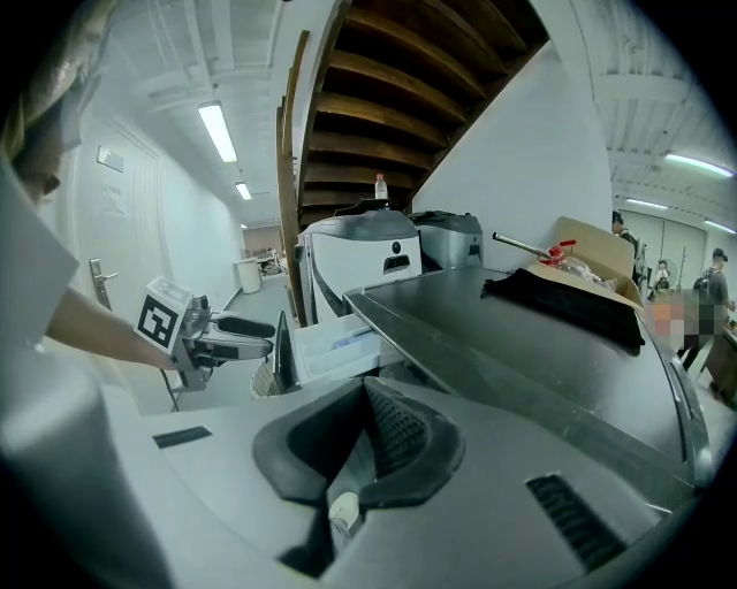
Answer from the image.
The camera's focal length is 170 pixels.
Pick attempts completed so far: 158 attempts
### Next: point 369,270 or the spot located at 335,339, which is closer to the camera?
spot located at 335,339

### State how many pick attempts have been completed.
158 attempts

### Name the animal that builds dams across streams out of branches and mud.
The beaver

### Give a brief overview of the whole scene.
A gripper is in the foreground, with another gripper carrying a black-and-white marker on the left beside someone's arm. A dark, shiny table on the right holds a black cloth and an open cardboard box, and large grey and white cases stand beneath a staircase. A few people are in the background on the right.

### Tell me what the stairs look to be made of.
Dark brown wood

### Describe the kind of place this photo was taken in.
It is an indoor workspace with white walls, ceiling strip lights and a staircase overhead.

